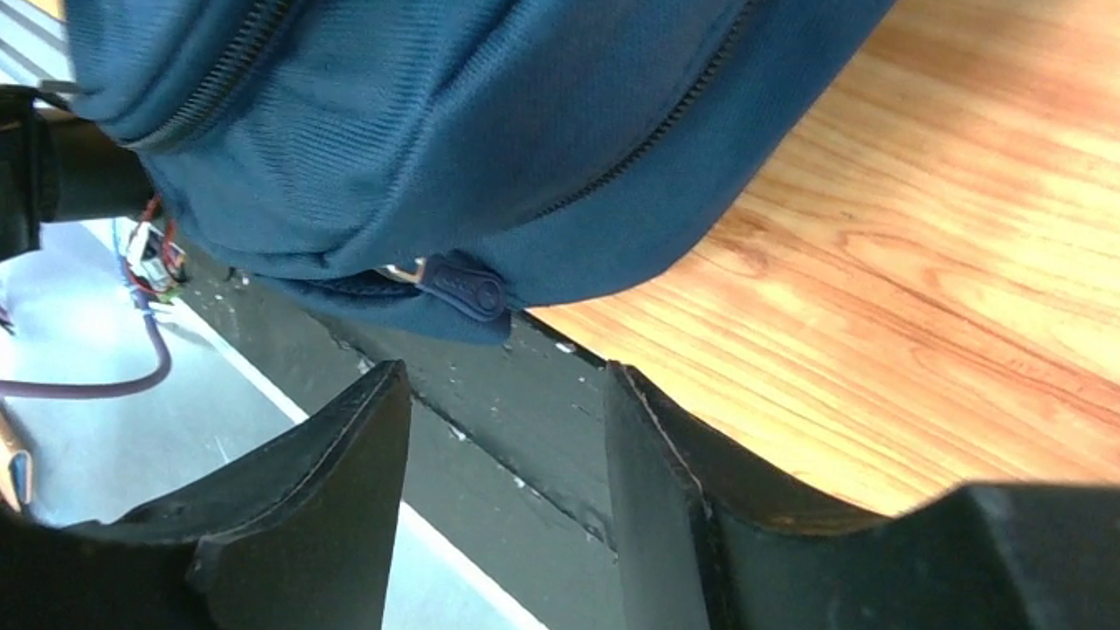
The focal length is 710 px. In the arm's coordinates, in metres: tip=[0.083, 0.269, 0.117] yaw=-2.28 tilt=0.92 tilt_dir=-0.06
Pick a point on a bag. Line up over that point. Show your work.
Bag: pixel (451, 105)
Going straight down, the gripper lands at: (698, 303)
Offset right in the image ≈ 0.022 m (measured parallel to the ground, though from here the point appears left of the landing spot)
Offset up in the image ≈ 0.054 m
Image right, in the arm's axes = (cos(yaw), sin(yaw)) = (cos(-2.28), sin(-2.28)) = (-0.651, -0.759)
Image up, in the arm's axes = (-sin(yaw), cos(yaw)) = (0.759, -0.651)
Move = offset right · image right + offset up · image up = 0.022 · (-0.651, -0.759) + 0.054 · (0.759, -0.651) = (0.027, -0.052) m
Target = tip + move = (0.083, 0.269) + (0.027, -0.052) = (0.110, 0.217) m
Length of the move = √(0.027² + (-0.052)²) = 0.059 m
Lined up already (within 0.02 m)? 0.059 ≥ 0.02, so no
